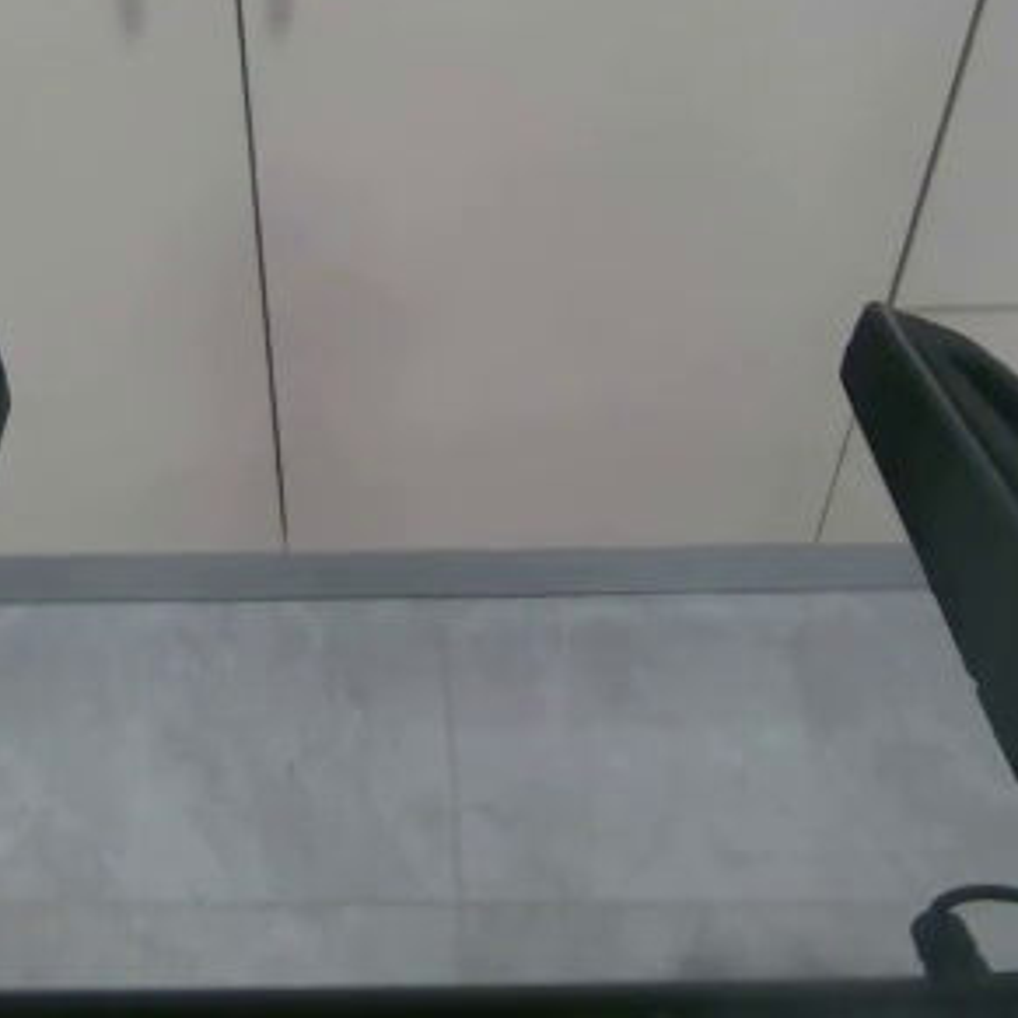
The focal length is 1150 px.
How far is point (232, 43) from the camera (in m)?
0.651
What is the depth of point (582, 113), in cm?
68.4
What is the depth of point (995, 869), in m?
0.827
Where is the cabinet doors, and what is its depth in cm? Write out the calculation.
Pixel: (557, 145)
Endpoints: (257, 152), (921, 152)
Size in pixels = 921 − 257 = 664 px
Physical size ≈ 41.1 cm
Distance = focal length × physical size / size in pixels = 1150 × 41.1 / 664 = 71.2 cm
